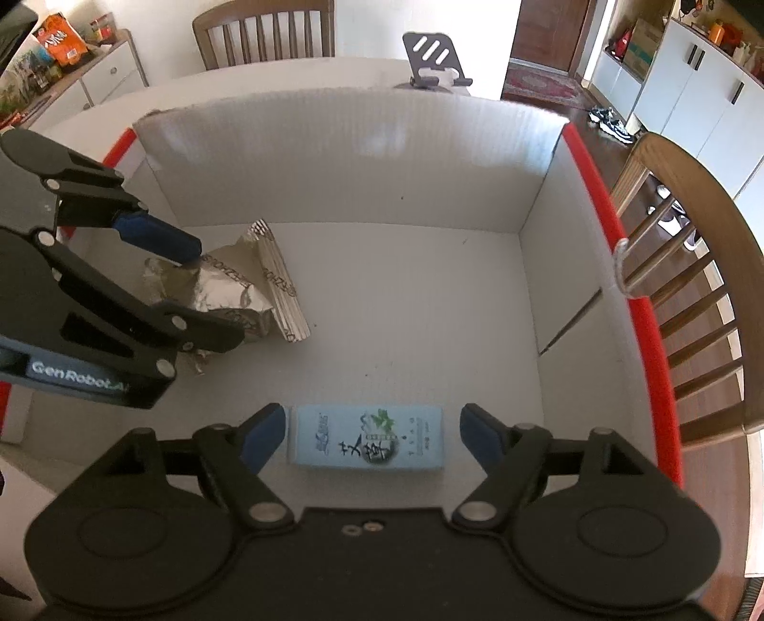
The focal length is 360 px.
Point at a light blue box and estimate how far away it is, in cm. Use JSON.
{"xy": [367, 437], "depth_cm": 15.5}
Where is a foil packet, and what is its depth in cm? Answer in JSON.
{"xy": [252, 291], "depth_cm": 18.3}
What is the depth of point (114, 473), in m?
0.062
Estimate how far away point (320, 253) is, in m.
0.240
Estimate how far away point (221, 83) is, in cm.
38.0
